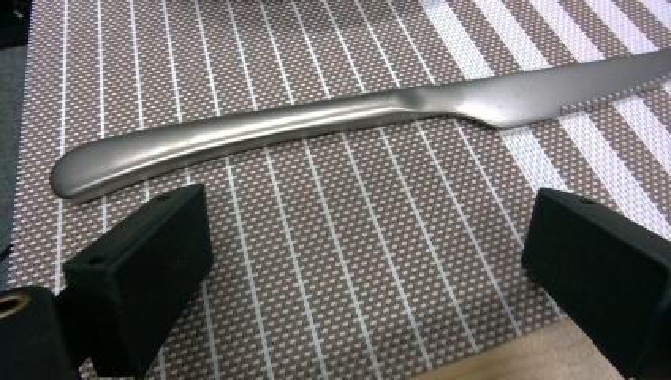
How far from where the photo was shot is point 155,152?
10.4cm

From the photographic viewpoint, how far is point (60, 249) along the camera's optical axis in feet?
0.32

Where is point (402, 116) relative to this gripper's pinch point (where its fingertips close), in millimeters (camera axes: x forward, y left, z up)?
(0, -13, 32)

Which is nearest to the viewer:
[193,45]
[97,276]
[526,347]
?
[97,276]

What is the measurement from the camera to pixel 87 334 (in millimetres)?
59

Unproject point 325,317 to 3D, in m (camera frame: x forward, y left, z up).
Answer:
(0.091, 0.003, -0.034)

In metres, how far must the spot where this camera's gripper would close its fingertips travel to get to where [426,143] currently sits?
0.03

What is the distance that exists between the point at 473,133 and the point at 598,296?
0.206 ft

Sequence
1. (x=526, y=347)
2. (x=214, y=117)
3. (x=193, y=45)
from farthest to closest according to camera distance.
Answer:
(x=193, y=45) > (x=214, y=117) > (x=526, y=347)

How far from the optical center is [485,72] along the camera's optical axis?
12.7 centimetres

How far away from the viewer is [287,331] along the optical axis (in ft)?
0.29

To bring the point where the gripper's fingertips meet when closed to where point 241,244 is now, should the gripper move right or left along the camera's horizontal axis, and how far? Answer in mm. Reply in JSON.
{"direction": "left", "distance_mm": 37}

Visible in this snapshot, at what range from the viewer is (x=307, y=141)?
0.11 m

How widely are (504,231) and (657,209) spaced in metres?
0.05

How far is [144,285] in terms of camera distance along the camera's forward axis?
63 mm

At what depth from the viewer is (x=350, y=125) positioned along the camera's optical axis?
11.3cm

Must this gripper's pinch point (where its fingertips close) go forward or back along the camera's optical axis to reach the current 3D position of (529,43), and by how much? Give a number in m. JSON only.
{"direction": "forward", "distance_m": 0.020}

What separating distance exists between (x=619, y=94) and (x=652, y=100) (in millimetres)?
13

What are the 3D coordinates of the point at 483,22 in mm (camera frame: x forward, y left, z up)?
(138, -60, 68)

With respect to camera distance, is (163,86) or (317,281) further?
(163,86)

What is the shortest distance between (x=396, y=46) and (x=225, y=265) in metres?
0.10

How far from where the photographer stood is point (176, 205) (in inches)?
2.95

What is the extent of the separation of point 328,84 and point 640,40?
4.91 inches

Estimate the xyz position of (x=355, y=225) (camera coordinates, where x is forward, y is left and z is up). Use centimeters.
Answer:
(10.2, -0.6, -1.0)

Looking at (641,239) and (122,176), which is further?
(122,176)

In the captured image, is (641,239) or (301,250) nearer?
(641,239)

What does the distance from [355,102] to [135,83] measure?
80 mm
